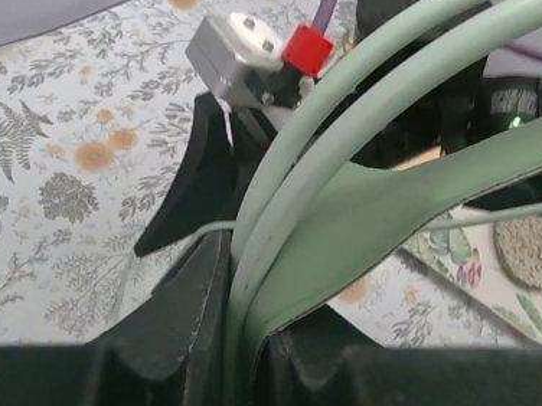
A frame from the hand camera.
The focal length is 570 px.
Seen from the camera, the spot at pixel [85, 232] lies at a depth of 57 cm.
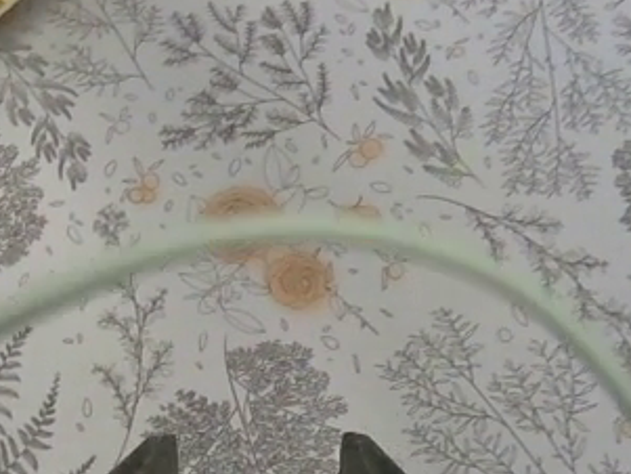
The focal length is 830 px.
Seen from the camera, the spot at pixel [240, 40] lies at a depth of 44 cm.
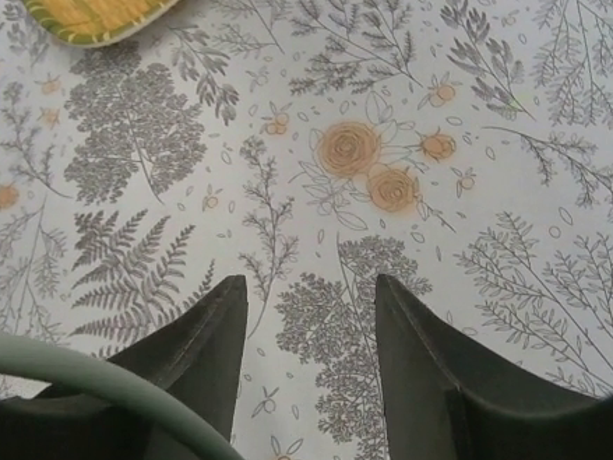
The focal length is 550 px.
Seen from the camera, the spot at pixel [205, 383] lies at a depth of 9 cm.
